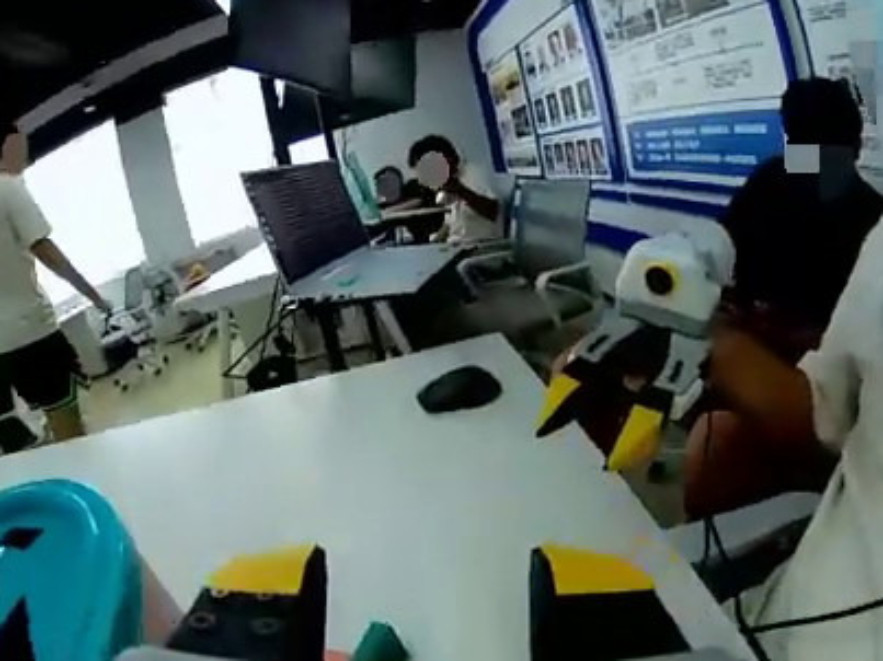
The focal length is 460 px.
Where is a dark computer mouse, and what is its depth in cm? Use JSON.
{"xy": [465, 388], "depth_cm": 54.3}
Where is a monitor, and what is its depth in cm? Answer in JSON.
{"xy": [290, 16], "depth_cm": 65.0}
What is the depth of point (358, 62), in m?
1.419
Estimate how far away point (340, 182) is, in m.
1.022
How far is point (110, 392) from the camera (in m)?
3.315
